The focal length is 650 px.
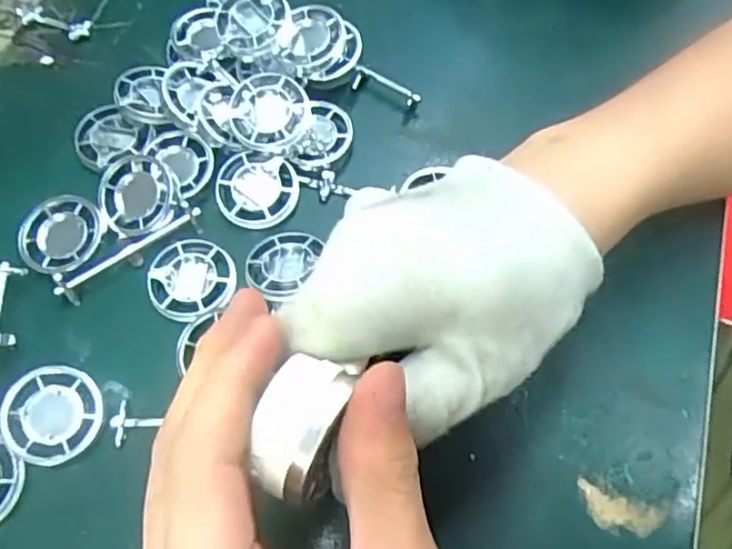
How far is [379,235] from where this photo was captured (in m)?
0.215

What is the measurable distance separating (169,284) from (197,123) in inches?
3.24

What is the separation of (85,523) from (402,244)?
0.169 meters

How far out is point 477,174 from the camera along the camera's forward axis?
0.732ft

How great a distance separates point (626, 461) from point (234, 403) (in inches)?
7.18

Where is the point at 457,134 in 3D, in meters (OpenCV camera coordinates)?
(0.049, -0.074, 0.345)

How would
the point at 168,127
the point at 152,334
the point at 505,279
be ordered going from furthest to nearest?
the point at 168,127 → the point at 152,334 → the point at 505,279

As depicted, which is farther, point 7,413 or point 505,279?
point 7,413

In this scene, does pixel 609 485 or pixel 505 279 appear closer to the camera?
pixel 505 279

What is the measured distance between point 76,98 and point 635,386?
12.34 inches

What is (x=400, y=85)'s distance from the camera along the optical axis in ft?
1.136

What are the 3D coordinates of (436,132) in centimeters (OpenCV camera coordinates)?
(3.8, -7.5, 34.4)

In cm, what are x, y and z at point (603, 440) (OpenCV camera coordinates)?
(10.0, 7.0, 27.4)

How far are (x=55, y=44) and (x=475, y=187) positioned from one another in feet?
0.903

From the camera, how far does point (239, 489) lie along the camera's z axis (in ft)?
0.511

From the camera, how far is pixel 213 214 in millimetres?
319

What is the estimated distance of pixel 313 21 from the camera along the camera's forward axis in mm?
337

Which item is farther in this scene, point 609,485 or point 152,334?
point 152,334

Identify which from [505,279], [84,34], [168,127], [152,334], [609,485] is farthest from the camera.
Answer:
[84,34]

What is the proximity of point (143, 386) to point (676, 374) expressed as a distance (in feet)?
0.766

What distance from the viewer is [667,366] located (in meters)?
0.289

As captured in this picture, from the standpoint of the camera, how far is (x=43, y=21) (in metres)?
0.373

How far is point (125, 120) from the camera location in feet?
1.092
